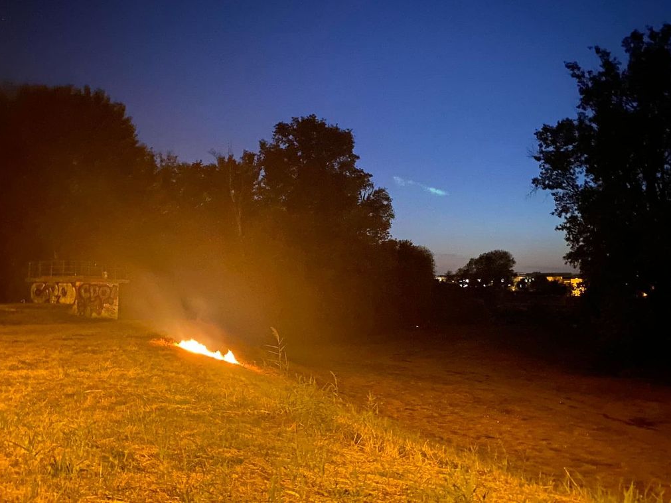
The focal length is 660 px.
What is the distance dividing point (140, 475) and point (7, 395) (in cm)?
463

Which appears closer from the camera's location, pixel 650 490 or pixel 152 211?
pixel 650 490

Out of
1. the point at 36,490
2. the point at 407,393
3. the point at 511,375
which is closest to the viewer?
the point at 36,490

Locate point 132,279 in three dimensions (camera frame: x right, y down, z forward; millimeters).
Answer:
(-13204, 1793, 42639)

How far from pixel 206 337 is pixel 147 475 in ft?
75.6

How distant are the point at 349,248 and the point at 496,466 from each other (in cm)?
3688

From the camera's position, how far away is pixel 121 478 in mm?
6356

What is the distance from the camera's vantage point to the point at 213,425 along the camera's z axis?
9162mm

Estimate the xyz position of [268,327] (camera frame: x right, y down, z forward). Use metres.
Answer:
(-4.38, 4.96, 43.10)

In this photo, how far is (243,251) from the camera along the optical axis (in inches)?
1740

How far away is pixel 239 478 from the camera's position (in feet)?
21.8

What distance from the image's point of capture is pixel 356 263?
46912mm

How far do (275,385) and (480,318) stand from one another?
53.5 metres

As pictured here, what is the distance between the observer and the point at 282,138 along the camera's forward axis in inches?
1870

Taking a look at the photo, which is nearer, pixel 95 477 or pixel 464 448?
pixel 95 477

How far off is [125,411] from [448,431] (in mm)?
6788

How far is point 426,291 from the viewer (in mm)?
59941

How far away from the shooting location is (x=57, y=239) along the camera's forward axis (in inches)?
1642

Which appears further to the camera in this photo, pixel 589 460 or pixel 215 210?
pixel 215 210

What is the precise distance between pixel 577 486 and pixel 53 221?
38886 millimetres

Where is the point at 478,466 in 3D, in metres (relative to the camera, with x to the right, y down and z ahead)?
(1.77, 2.66, 8.27)

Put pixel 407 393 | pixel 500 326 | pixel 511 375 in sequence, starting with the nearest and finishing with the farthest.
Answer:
pixel 407 393, pixel 511 375, pixel 500 326

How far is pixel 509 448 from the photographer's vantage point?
12183 mm
